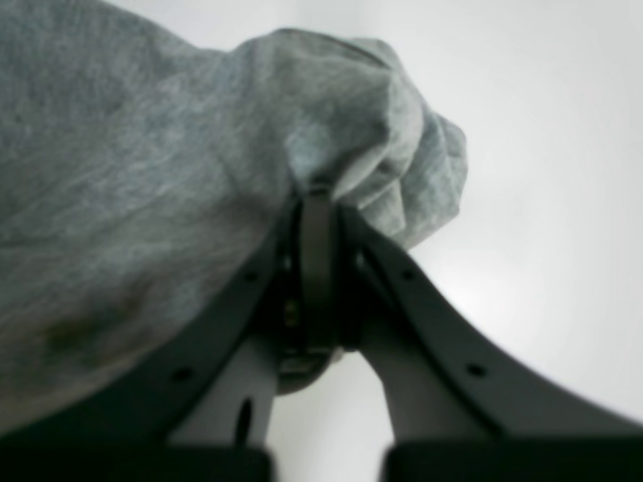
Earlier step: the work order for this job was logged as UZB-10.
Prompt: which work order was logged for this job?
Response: UZB-10

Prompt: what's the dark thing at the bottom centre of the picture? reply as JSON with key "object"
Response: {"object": "robot gripper"}

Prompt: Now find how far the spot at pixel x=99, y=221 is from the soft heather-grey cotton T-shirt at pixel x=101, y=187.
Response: 0.013 metres

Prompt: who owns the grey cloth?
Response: I can't tell who owns it from a photo.

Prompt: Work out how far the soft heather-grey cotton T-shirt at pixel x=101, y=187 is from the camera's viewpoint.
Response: 0.136 metres

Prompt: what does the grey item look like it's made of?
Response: It looks like soft woven or knit fabric.

